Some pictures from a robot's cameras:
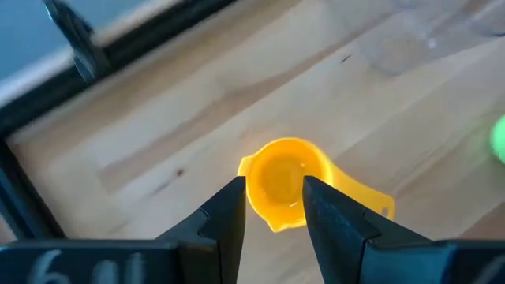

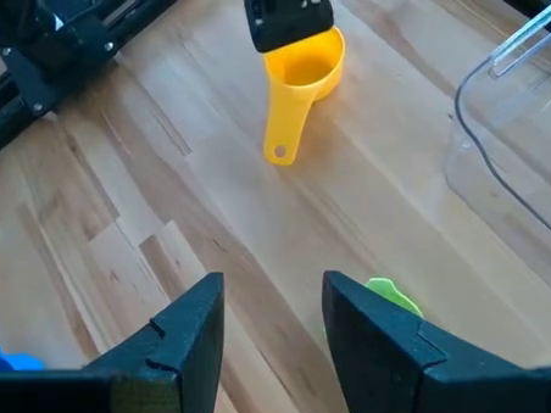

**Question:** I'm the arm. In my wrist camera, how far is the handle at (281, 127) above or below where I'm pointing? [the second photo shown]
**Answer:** 1.0 cm up

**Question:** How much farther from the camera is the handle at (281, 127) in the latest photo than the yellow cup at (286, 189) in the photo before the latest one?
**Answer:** 10.2 cm

